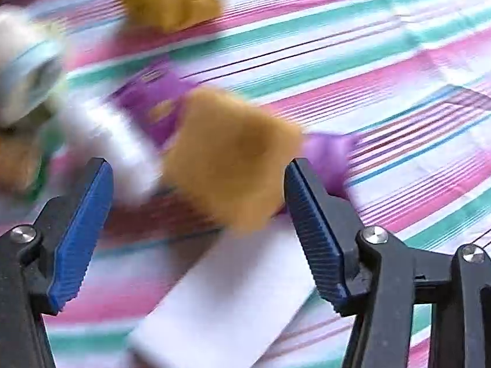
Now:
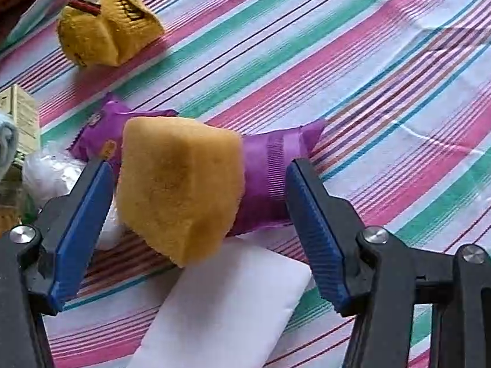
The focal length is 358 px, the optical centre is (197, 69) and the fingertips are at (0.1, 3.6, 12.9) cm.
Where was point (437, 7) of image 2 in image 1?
[461, 68]
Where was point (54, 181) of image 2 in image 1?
[92, 130]
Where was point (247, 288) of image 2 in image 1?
[272, 268]
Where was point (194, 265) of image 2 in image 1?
[228, 237]
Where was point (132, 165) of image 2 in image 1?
[195, 129]
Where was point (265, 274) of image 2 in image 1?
[290, 258]
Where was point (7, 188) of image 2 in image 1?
[28, 122]
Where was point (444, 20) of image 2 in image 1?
[465, 81]
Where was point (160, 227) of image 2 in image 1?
[213, 192]
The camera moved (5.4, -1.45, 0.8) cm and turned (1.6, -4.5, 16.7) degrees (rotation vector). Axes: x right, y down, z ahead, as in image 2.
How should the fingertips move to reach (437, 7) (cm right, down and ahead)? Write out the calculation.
In image 1: (461, 68)
Lens distortion: too large to triangulate
Estimated depth ≈ 20.2 cm
Right of the camera ≈ 16.4 cm
Down from the camera ≈ -4.2 cm
From the fingertips = (right, down, depth) - fingertips = (16.4, -4.2, 20.2) - (0.1, 3.6, 12.9) = (16.3, -7.8, 7.3) cm
Between the fingers? no
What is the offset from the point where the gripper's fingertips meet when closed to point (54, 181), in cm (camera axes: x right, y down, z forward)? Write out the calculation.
In image 1: (92, 130)
Lens distortion: too large to triangulate
Estimated depth ≈ 18.6 cm
Right of the camera ≈ -8.1 cm
Down from the camera ≈ 6.4 cm
From the fingertips = (right, down, depth) - fingertips = (-8.1, 6.4, 18.6) - (0.1, 3.6, 12.9) = (-8.2, 2.8, 5.7) cm
Between the fingers? no
